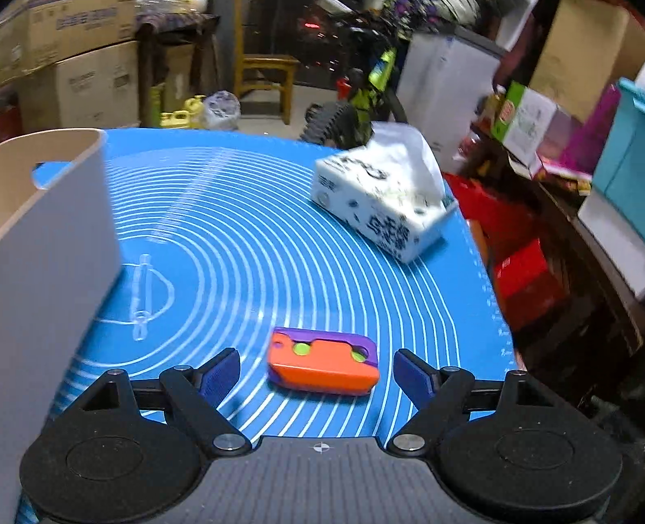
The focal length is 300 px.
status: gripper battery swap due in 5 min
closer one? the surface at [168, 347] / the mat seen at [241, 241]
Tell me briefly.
The closer one is the surface at [168, 347].
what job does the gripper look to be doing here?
It looks like it's lining up to pick up the small orange and purple object on the table.
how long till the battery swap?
5 min
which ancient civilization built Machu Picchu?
The Inca built Machu Picchu in the 15th century.
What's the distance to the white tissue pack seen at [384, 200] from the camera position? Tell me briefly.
27.0 cm.
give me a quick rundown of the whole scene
An open gripper is over a table with a blue surface printed with white curved lines, with an orange and purple object between its jaws. A tissue box sits further back and a pale container is on the left. The room behind is cluttered with cardboard boxes, a wooden chair and a bike.
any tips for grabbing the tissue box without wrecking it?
Grip the sides lightly, don't crush it
